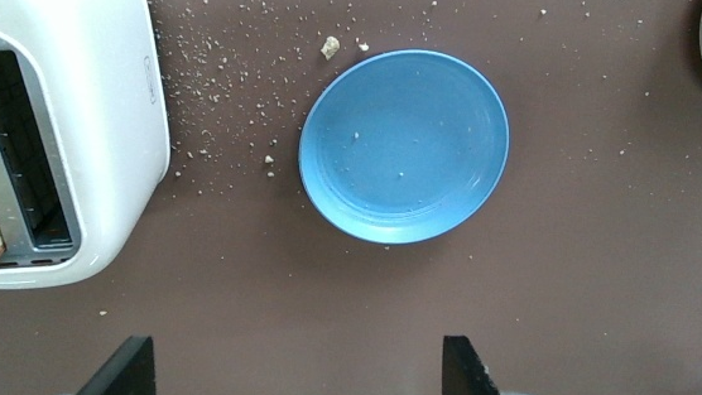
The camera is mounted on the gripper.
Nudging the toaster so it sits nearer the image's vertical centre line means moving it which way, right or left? Right.
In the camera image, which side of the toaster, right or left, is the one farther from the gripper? Left.
